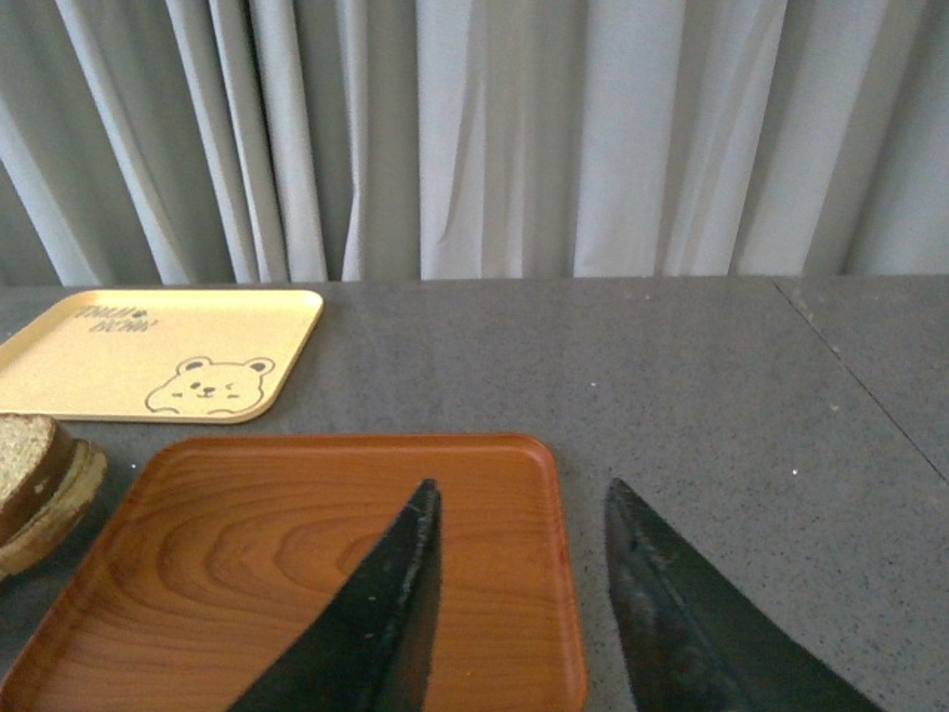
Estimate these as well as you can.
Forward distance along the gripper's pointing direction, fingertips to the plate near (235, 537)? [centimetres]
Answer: Approximately 20.8cm
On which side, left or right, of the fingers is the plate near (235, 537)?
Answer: Left
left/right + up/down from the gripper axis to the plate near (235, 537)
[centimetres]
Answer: Left by 17.0cm and down by 23.1cm
